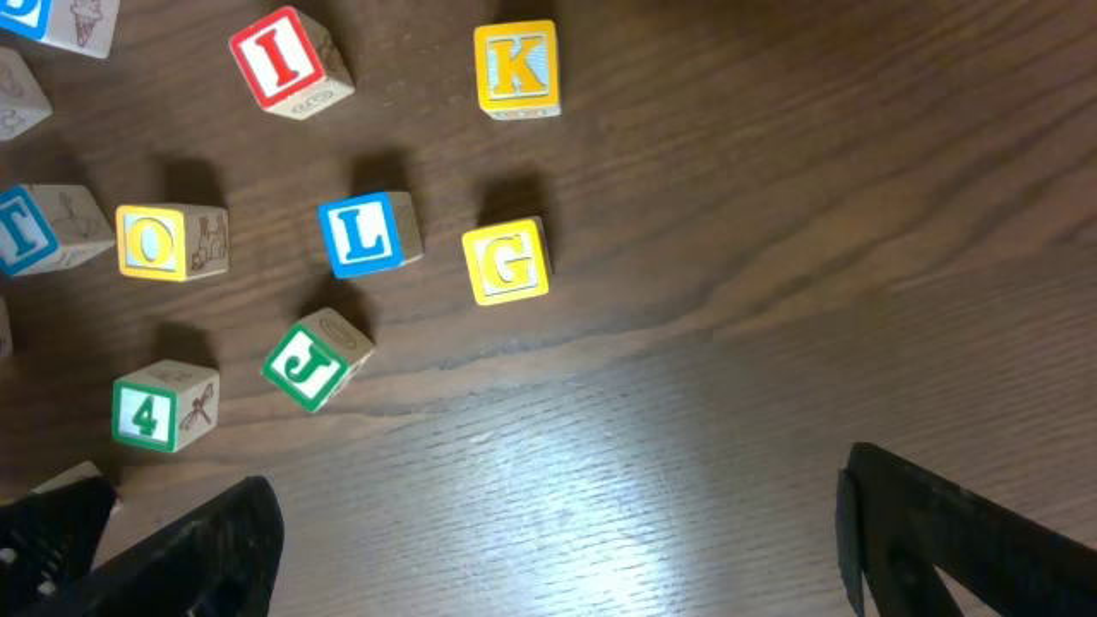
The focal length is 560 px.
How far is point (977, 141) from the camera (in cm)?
22.7
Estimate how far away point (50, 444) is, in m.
0.286
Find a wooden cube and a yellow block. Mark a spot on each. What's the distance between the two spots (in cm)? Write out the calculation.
Wooden cube: at (295, 71), depth ≈ 21.1 cm
Yellow block: at (504, 247), depth ≈ 21.9 cm
Difference across the image ≈ 10.4 cm
Depth difference = 21.9 − 21.1 = 0.8 cm
Distance = √(difference across the image² + depth difference²) = √(10.4² + 0.8²) = 10.4 cm
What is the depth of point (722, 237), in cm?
24.2
